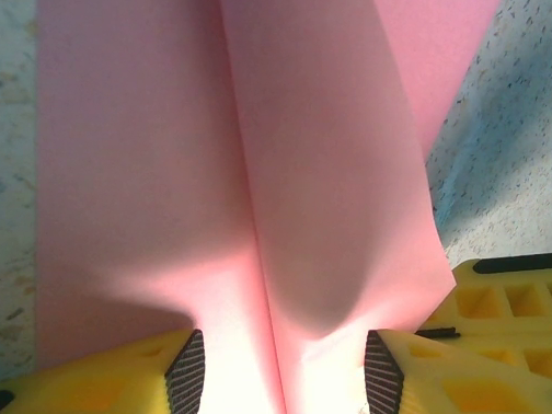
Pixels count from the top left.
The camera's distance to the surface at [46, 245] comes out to 2.4 inches.
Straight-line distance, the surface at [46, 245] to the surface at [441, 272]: 3.4 inches.
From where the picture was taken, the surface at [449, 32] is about 4.0 inches away.
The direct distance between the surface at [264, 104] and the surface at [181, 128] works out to 0.6 inches.
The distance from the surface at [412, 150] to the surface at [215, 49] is 1.8 inches.
